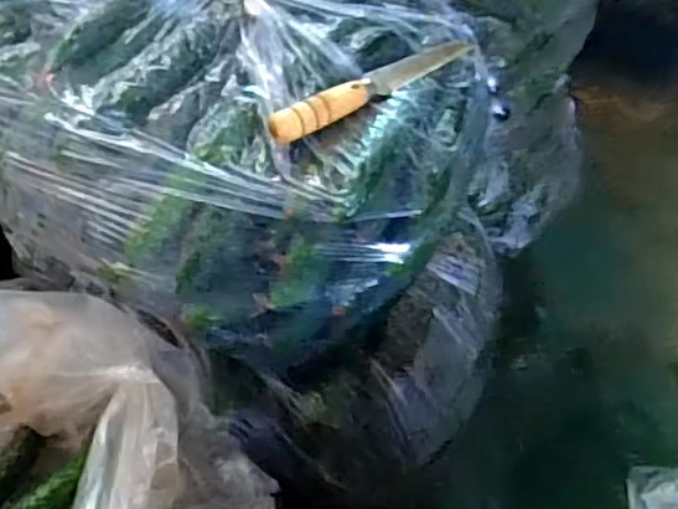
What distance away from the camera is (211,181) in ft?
1.812

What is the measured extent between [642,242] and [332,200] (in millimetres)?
1057

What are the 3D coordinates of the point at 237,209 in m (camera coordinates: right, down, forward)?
(-0.076, -0.034, 0.549)

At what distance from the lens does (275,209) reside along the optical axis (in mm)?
545

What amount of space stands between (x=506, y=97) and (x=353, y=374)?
1.103 feet

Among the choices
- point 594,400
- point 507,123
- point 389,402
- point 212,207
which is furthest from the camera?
point 594,400

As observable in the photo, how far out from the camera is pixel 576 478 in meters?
1.056

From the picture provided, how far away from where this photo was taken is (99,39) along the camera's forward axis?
59.6cm

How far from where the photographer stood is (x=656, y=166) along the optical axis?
1.374m

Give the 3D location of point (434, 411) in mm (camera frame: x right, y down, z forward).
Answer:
(95, 156, 735)

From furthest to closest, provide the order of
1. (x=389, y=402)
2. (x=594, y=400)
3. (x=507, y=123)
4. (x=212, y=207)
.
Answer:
1. (x=594, y=400)
2. (x=507, y=123)
3. (x=389, y=402)
4. (x=212, y=207)

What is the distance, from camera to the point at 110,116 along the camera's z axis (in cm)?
56.9

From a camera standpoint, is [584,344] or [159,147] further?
[584,344]

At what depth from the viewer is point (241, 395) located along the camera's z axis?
26.58 inches

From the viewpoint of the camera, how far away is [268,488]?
22.91 inches

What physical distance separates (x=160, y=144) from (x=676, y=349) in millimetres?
816

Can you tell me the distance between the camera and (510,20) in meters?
0.762

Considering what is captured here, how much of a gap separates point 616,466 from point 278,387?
1.934ft

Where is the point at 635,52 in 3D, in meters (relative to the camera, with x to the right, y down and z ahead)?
(0.539, -0.367, 1.357)

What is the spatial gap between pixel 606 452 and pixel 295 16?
75.9cm

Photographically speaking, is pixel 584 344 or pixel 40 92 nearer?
pixel 40 92

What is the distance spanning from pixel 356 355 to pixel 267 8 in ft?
1.041

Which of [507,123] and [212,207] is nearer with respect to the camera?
[212,207]
